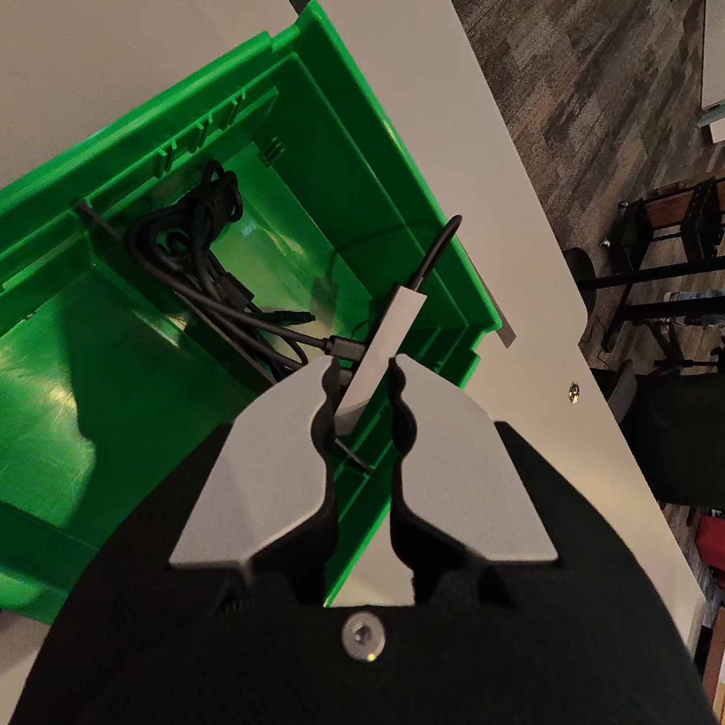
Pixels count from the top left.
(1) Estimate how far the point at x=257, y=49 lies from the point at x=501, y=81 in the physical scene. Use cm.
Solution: 182.2
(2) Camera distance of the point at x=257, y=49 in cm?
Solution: 16.9
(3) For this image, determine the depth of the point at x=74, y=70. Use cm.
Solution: 21.5
